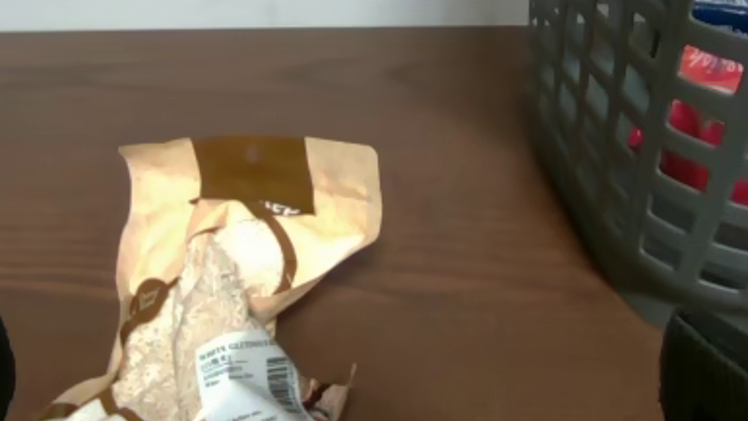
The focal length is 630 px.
Moving forward 100 mm along where it's aimed, does the hand stay short of the brown packet?
(a) No (b) Yes
(b)
Please say if the brown packet is on the left or right of the tool.
(a) right (b) left
(b)
